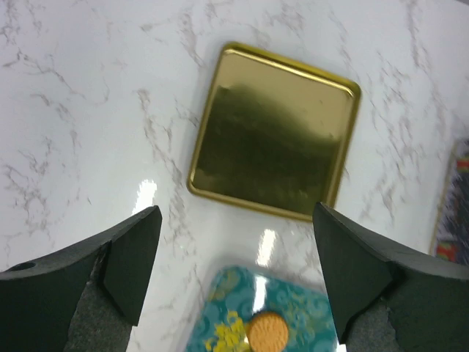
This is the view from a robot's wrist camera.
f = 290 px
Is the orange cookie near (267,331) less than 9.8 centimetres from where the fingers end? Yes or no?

No.

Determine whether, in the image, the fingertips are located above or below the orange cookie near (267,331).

Above.

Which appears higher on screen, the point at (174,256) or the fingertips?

The fingertips.

